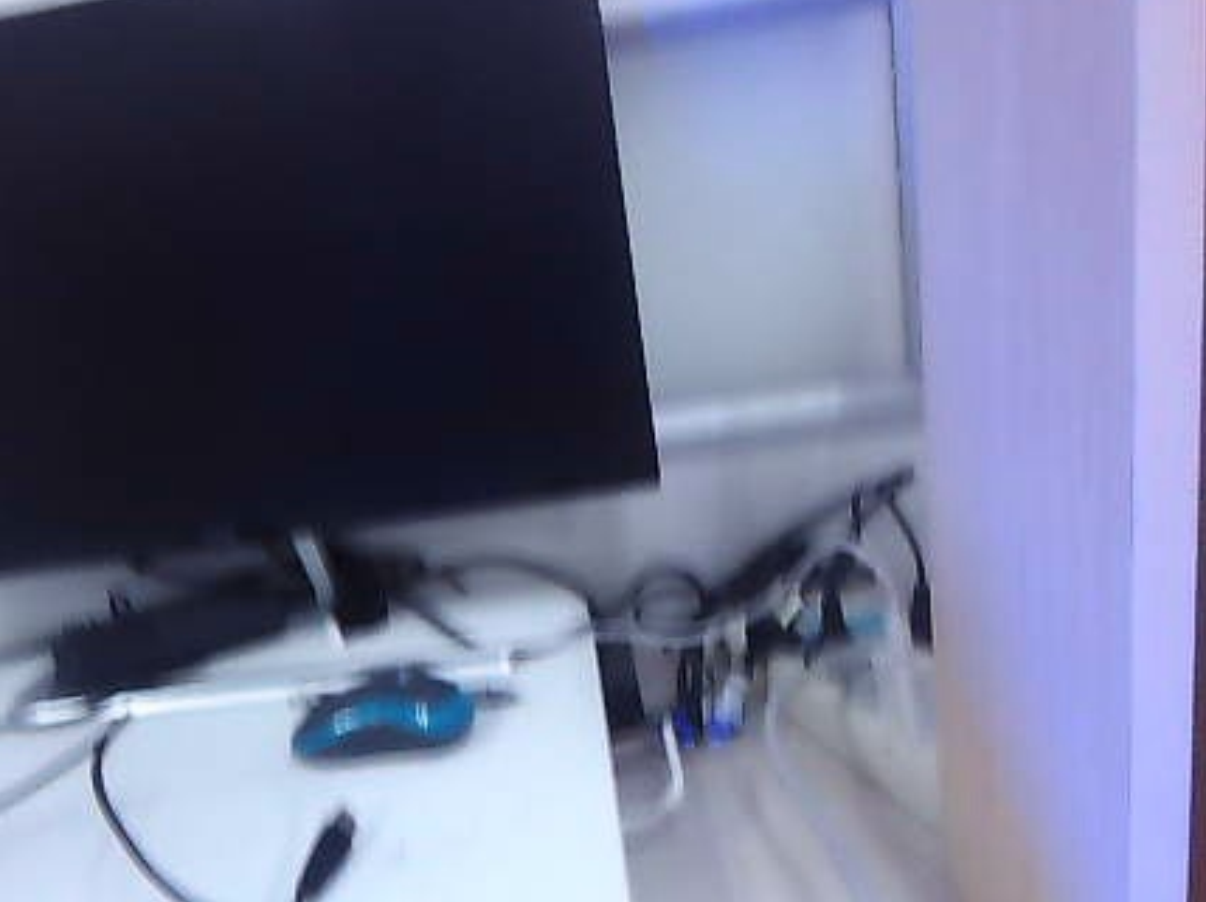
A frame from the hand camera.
In this gripper camera view, is the mouse narrow enough to fit between fingers that open to 90 mm?
1: No
2: Yes
2: Yes
To be horizontally centred in the wrist-camera photo, does the mouse need to move right or left?
1: right
2: left
1: right
